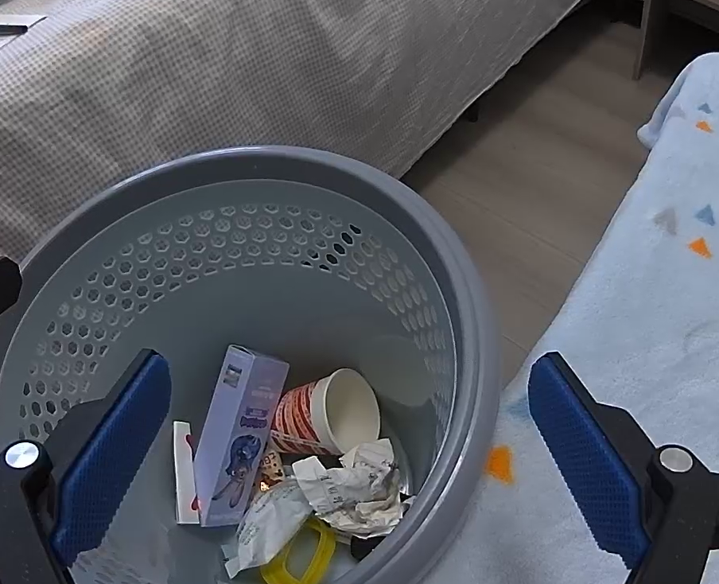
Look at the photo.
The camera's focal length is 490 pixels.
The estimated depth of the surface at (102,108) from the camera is 38 centimetres.
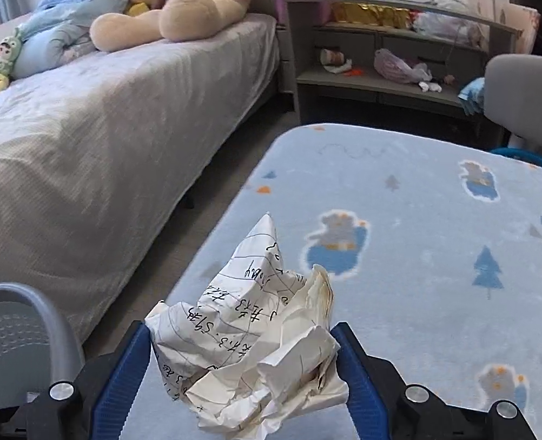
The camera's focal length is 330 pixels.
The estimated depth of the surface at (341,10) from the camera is 134 centimetres.
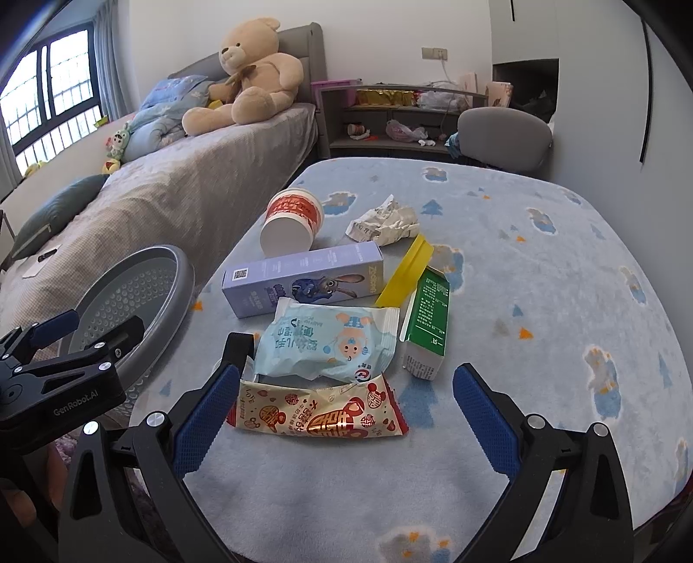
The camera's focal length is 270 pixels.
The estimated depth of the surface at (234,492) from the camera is 14 centimetres.
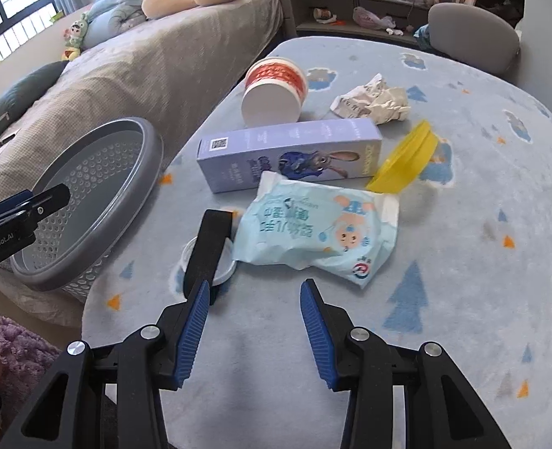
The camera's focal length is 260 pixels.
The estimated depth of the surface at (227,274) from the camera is 18 centimetres.
